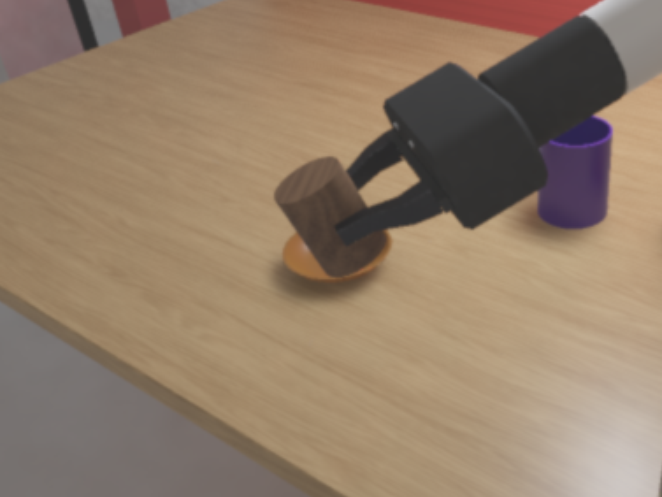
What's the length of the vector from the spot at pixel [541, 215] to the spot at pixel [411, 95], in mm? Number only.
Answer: 458
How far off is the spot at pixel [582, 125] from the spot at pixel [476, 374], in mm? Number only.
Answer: 343
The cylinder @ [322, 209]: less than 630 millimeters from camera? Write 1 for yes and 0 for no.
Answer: 1
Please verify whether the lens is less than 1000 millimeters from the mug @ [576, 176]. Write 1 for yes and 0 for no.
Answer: 1
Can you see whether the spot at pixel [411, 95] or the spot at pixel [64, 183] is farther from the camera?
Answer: spot at pixel [64, 183]
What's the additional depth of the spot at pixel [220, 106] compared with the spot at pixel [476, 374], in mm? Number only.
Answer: 564
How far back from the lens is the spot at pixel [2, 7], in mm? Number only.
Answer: 1808
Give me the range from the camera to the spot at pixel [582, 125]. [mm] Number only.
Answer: 892
